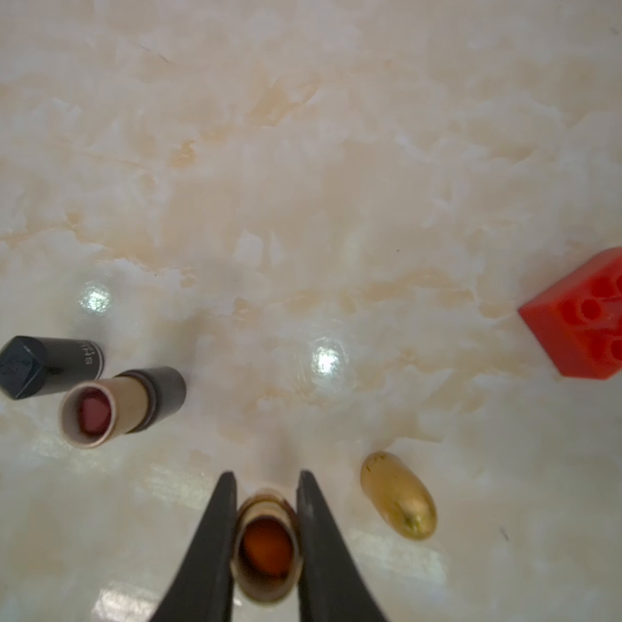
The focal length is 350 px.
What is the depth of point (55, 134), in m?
0.18
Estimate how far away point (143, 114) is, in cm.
17.6
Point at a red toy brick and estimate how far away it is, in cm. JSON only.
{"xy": [597, 312], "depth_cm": 13.1}
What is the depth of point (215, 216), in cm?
16.6
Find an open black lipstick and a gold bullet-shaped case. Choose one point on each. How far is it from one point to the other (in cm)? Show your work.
Open black lipstick: at (124, 406), depth ≈ 9.9 cm
Gold bullet-shaped case: at (399, 495), depth ≈ 11.5 cm
Offset across the image ≈ 9.1 cm
Depth offset = 11.5 − 9.9 = 1.6 cm
Total distance = √(offset across the image² + depth offset²) = √(9.1² + 1.6²) = 9.2 cm
